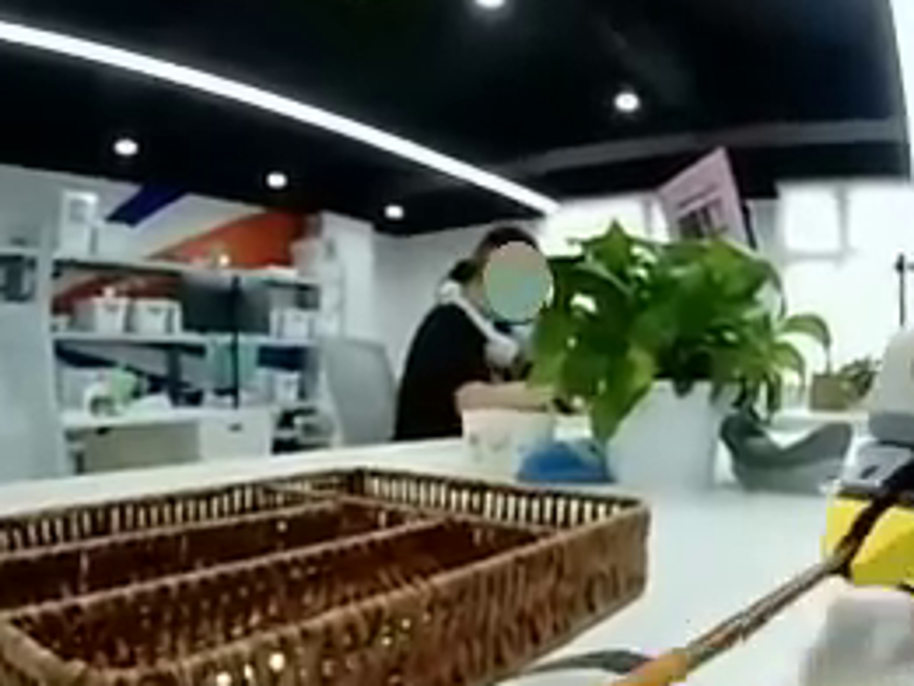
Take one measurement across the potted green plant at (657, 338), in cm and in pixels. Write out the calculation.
Real span ≈ 25.3 cm
Edge pixels: (590, 416), (739, 245)
Span in the image = √((739 − 590)² + (416 − 245)²) = 227 px
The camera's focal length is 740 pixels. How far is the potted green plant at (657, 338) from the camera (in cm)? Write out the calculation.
Depth = focal length × real span / span in the image = 740 × 25.3 / 227 = 82.5 cm
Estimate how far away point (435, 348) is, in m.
1.785
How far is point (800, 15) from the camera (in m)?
2.870
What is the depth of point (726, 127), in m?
4.244
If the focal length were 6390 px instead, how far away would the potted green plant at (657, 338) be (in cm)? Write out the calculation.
Depth = focal length × real span / span in the image = 6390 × 25.3 / 227 = 712.2 cm
